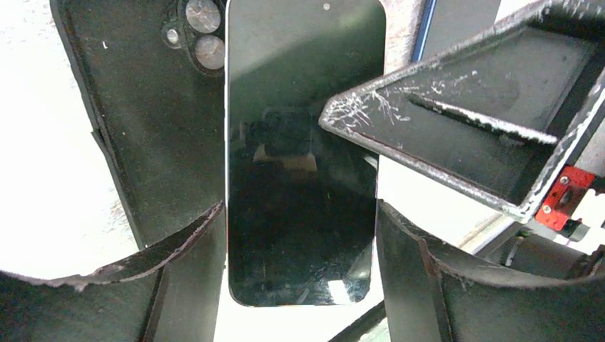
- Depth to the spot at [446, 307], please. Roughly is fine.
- Maybe 3 inches.
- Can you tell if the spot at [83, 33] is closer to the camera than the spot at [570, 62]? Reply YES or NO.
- NO
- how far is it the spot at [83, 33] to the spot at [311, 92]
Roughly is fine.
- 4 inches or so.
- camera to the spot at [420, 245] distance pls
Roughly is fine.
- About 4 inches from the camera.
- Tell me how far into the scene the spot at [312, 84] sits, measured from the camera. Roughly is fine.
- About 5 inches.
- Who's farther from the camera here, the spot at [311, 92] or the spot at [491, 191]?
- The more distant is the spot at [311, 92].
